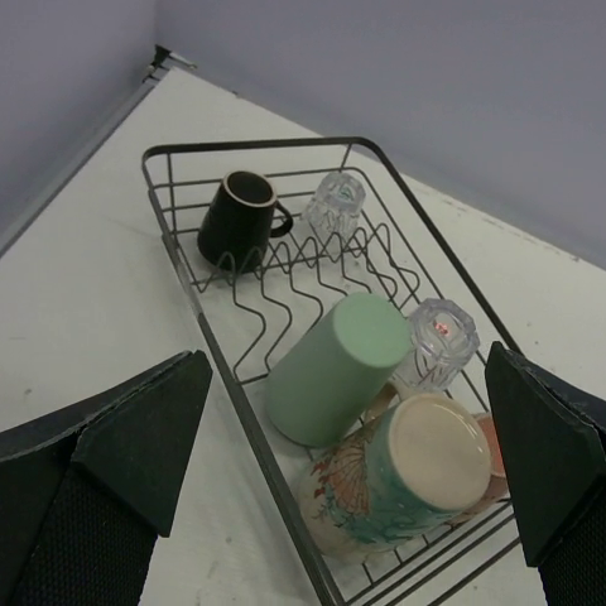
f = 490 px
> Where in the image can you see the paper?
not in view
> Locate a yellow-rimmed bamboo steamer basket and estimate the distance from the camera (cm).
not in this picture
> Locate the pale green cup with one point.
(336, 369)
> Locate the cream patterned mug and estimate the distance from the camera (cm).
(405, 486), 28 centimetres
